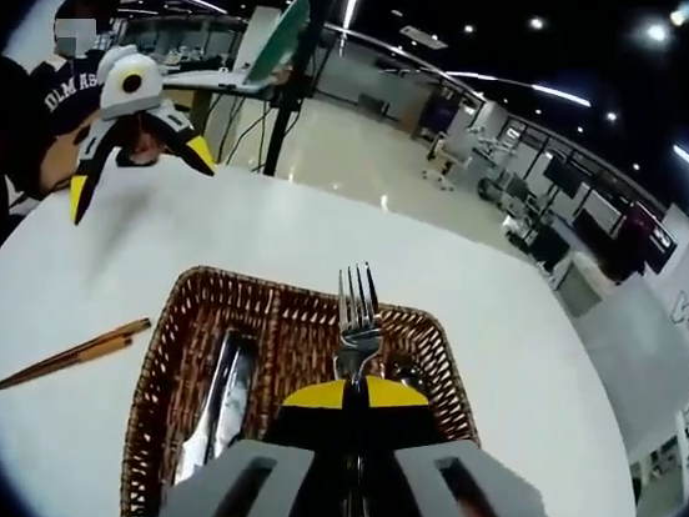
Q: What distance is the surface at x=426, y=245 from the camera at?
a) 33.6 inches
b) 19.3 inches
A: b
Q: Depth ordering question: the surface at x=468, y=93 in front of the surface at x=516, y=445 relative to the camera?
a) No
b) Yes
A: a
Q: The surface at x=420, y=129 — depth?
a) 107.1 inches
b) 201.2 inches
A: b
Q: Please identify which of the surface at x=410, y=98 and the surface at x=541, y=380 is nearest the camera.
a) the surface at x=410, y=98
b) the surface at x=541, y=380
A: b
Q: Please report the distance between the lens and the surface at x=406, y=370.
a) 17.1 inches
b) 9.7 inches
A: b
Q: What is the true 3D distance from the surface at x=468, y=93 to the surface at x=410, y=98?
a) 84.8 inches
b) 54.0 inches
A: b
